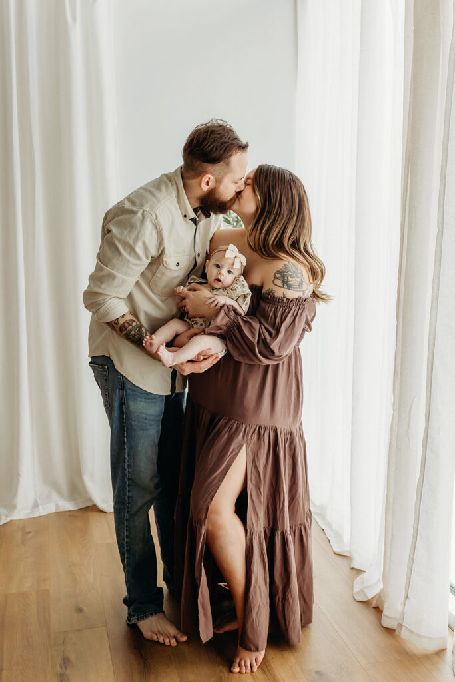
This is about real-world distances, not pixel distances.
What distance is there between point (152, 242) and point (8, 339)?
4.57 ft

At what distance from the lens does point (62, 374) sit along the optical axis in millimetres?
3000

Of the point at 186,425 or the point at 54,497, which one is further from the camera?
the point at 54,497

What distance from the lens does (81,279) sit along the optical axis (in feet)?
9.55

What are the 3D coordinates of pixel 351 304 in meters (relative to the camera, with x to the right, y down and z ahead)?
(0.52, -0.15, 2.56)

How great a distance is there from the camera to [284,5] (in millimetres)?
3064

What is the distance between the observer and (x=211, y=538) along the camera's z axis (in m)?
1.86

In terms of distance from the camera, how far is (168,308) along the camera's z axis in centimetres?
196

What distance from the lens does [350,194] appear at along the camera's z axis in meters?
2.51

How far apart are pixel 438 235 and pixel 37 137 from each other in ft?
6.31

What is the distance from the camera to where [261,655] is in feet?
6.10

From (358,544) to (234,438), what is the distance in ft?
2.81

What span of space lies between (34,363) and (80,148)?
105cm

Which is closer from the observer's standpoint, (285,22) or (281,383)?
(281,383)

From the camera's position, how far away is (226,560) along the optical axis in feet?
6.06

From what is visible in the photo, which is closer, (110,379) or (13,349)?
(110,379)

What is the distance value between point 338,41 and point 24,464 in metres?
2.38

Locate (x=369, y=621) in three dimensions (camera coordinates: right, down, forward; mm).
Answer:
(485, 958, 2080)

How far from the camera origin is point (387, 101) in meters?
2.14

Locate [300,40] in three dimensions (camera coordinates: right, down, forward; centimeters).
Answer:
(36, -150, 304)

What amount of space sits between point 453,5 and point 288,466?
4.68 ft

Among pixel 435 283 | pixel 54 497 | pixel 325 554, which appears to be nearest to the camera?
pixel 435 283

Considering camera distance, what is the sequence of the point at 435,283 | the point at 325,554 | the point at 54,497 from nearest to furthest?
1. the point at 435,283
2. the point at 325,554
3. the point at 54,497
